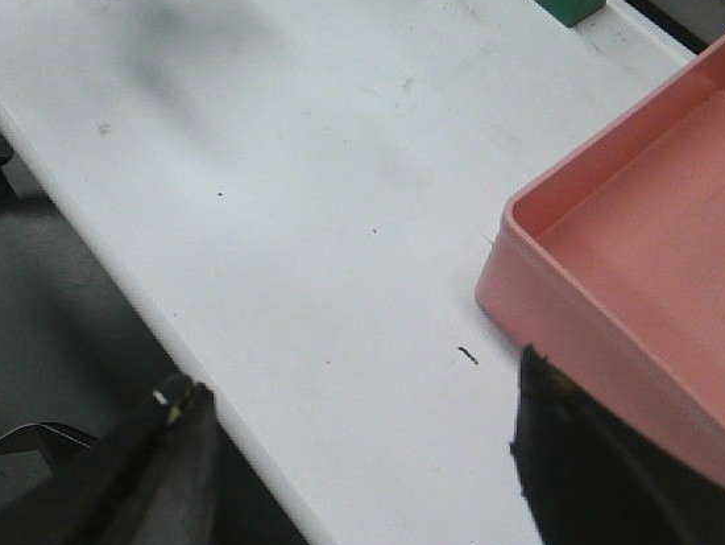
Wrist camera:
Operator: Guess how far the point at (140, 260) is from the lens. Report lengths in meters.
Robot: 0.406 meters
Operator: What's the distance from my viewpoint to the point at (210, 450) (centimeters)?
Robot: 11.4 centimeters
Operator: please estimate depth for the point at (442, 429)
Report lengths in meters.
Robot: 0.385 meters
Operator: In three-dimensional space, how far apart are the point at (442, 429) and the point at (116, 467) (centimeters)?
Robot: 31.9 centimeters
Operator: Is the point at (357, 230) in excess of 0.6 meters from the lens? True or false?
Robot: false
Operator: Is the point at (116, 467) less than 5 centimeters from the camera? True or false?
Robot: false
